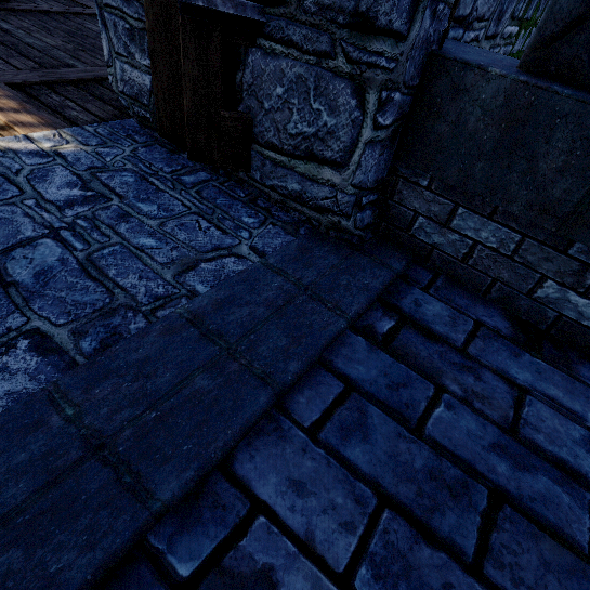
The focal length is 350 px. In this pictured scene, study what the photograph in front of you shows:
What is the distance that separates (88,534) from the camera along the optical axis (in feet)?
3.13

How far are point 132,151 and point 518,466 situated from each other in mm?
2931

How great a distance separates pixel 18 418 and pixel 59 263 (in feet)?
2.54

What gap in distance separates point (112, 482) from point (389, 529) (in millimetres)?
858

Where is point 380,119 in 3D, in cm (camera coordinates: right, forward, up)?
(42, 168, 86)

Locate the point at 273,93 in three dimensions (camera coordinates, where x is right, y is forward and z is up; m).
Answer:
(-0.11, 1.91, 1.11)

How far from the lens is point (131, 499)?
1022 mm

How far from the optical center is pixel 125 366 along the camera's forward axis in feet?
4.33

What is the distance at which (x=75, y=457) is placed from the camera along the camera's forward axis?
108cm

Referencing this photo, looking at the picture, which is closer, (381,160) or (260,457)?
(260,457)

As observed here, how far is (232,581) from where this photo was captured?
0.96 metres

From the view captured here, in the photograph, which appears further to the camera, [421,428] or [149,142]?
[149,142]

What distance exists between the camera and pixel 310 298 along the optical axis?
5.68 feet

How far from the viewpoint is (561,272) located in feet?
5.60

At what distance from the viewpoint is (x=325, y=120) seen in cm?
179

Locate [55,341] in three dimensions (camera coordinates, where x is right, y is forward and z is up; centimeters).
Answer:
(-90, 136, -18)

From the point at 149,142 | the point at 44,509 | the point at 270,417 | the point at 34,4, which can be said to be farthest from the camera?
the point at 34,4

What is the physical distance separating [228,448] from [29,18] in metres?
6.58

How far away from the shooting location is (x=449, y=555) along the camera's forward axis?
1.06 metres

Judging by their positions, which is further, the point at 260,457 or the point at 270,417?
the point at 270,417

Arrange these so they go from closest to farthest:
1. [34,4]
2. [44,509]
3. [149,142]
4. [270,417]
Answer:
[44,509] → [270,417] → [149,142] → [34,4]

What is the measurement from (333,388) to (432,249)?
3.82 feet

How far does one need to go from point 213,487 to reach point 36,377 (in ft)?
2.40
